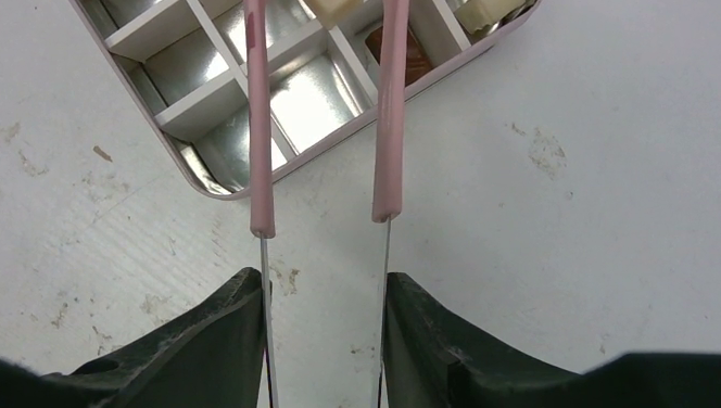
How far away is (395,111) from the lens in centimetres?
13.6

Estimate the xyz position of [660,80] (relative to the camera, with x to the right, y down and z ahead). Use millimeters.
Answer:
(166, -68, 272)

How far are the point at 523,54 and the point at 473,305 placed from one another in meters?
0.142

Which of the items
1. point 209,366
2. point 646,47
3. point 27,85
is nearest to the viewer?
point 209,366

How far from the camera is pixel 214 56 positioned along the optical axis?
25.2 centimetres

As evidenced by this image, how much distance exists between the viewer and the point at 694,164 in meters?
0.275

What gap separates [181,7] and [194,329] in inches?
6.85

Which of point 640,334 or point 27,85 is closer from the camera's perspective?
point 27,85

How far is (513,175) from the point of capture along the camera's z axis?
0.882ft

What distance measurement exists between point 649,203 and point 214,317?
0.868 feet

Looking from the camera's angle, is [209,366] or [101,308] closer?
[209,366]

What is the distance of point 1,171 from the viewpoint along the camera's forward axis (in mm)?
251

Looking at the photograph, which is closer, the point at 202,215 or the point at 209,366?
the point at 209,366

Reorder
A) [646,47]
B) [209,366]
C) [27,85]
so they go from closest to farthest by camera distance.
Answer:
[209,366], [27,85], [646,47]

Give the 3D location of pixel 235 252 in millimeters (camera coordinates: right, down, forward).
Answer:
(-71, 27, 261)

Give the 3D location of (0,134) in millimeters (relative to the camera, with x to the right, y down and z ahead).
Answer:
(-201, -39, 250)

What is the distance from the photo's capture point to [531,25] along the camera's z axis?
0.872 ft

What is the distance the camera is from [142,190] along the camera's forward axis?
256 mm

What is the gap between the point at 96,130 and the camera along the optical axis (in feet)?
0.831

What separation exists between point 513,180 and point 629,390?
246 millimetres

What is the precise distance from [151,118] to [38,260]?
0.127 meters

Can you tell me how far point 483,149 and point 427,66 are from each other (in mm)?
57

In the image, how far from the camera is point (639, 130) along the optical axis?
27.2 cm
